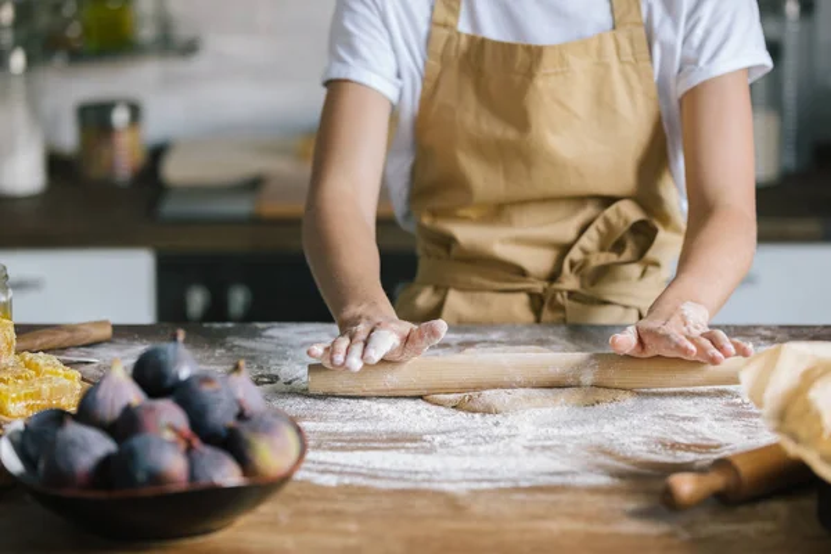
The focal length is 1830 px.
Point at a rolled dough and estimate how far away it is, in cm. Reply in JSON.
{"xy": [526, 398], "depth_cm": 160.2}
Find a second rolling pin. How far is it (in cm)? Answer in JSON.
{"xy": [737, 478], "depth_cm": 136.8}
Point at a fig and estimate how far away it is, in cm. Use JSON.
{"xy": [148, 463], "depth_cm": 125.5}
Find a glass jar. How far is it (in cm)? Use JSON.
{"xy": [111, 141], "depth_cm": 285.8}
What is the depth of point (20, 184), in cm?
276.6
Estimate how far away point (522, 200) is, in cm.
200.1
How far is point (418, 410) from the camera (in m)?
1.588
